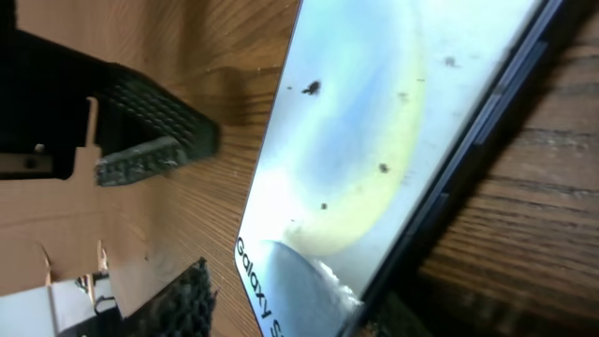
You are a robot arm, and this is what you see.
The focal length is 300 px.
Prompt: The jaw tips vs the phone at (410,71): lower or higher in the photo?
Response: lower

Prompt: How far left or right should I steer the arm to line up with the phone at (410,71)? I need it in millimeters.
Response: right: 28

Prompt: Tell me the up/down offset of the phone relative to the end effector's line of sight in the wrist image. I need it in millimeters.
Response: up: 62

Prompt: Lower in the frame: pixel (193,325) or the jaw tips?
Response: pixel (193,325)

